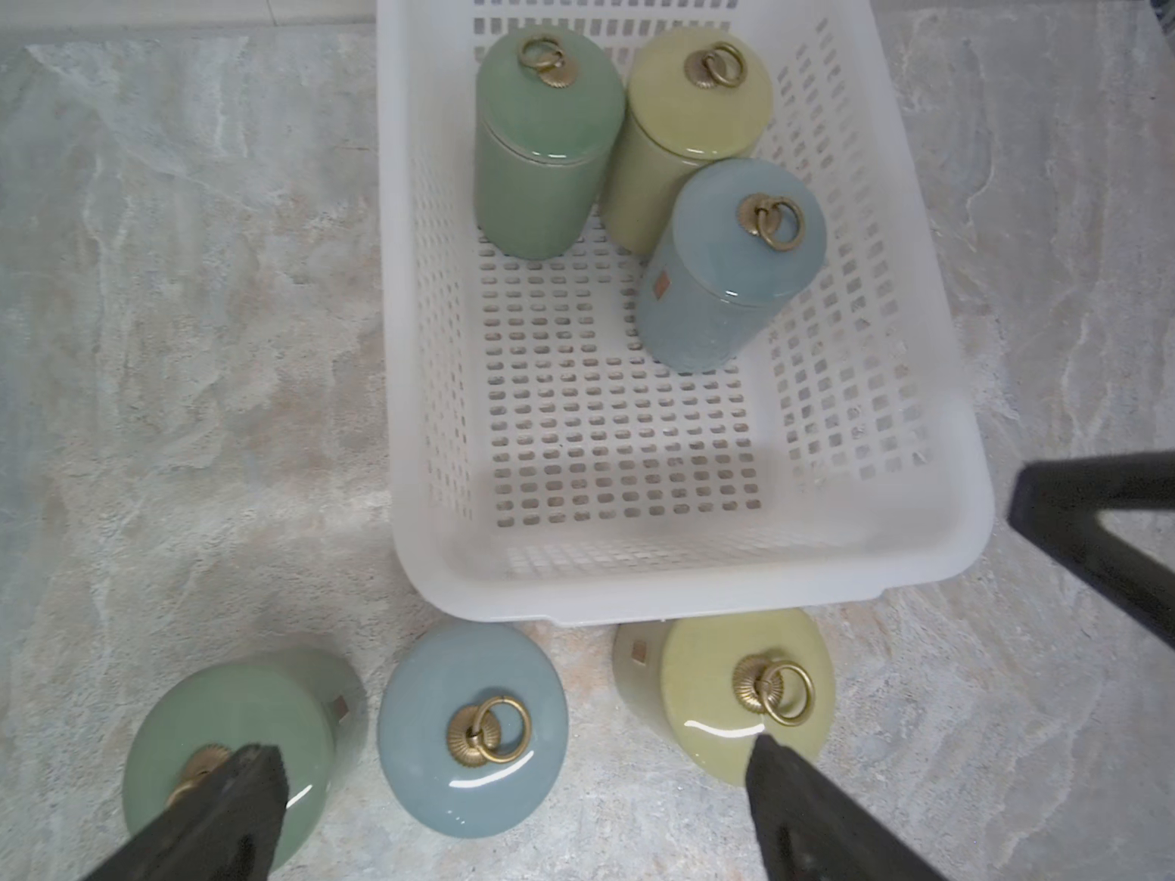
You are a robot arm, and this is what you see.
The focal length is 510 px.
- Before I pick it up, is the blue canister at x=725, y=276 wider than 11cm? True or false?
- False.
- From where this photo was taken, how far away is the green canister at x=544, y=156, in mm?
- 260mm.
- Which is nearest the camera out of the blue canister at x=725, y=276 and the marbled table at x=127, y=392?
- The blue canister.
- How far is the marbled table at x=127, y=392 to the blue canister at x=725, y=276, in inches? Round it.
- 14in.
